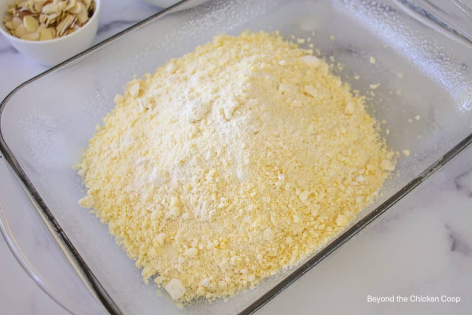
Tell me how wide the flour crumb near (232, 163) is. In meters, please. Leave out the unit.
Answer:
0.220
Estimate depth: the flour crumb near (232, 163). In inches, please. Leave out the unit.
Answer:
19.0
